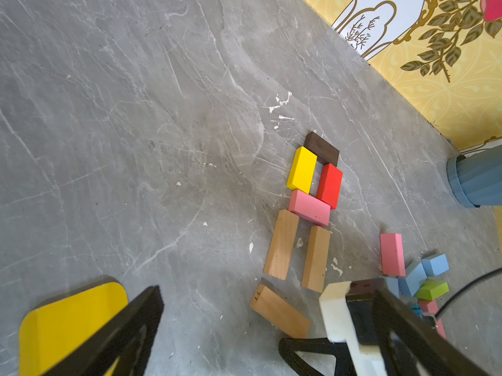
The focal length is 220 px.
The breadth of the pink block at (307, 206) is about 3cm.
